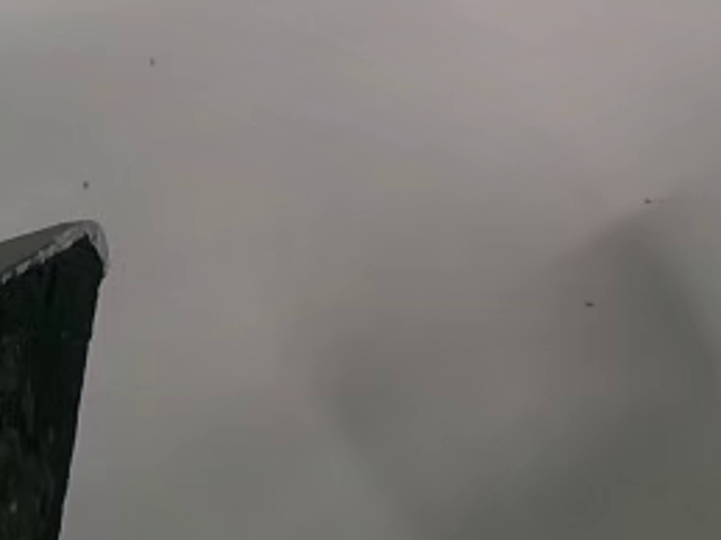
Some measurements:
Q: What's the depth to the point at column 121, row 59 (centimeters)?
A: 13.9
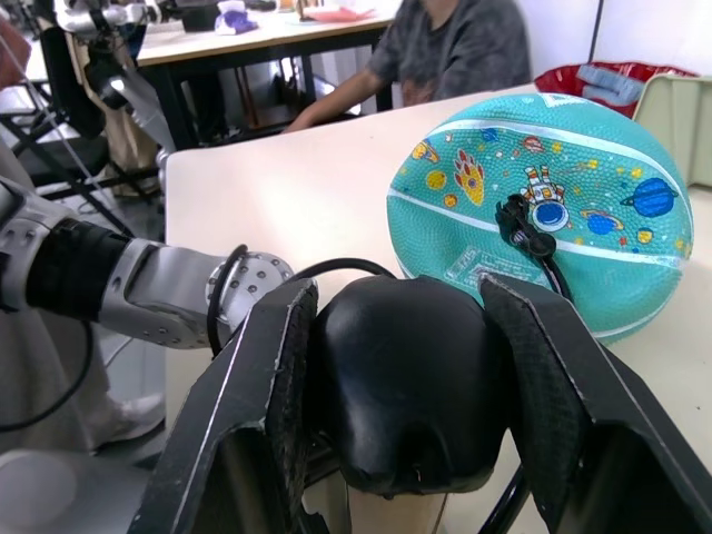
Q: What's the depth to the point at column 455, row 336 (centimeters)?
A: 7.6
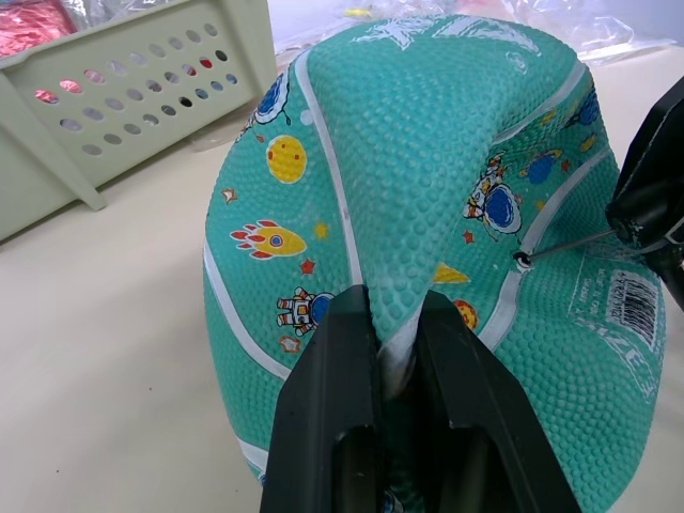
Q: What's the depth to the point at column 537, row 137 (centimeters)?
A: 13.3
